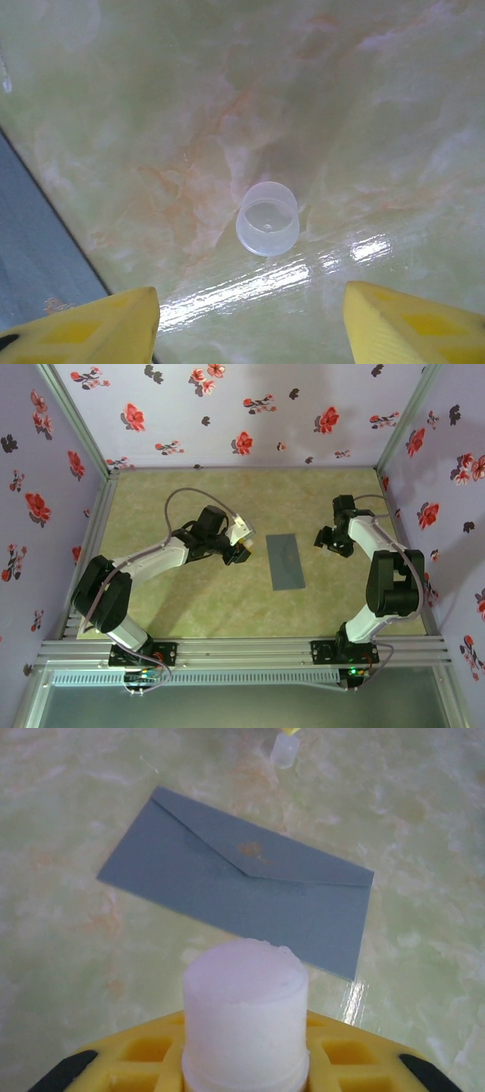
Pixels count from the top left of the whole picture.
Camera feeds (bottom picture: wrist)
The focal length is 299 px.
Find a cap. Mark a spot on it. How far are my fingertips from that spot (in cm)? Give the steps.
Where the fingertips would meet: at (245, 1002), depth: about 9.5 cm
Cap: at (284, 749), depth: about 30.8 cm
Ahead = object depth - fingertip depth = 30.8 - 9.5 = 21.3 cm
Right of the fingertips: about 4.3 cm
Down from the fingertips: about -19.6 cm
Distance = sqrt(ahead^2 + right^2 + down^2) = sqrt(21.3^2 + 4.3^2 + (-19.6)^2) = 29.3 cm
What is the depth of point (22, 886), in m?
0.222
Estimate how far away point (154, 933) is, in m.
0.226
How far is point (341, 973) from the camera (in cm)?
23.9
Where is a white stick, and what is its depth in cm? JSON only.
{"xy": [244, 1008], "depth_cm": 4.9}
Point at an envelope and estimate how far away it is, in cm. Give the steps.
Location: (227, 880)
Opposite edges: (127, 832), (364, 927)
Size in the image = sqrt((364 - 127)^2 + (927 - 832)^2) = 255 px
Actual size: about 22.1 cm
Depth = focal length * actual size / size in the image = 299 * 22.1 / 255 = 25.9 cm
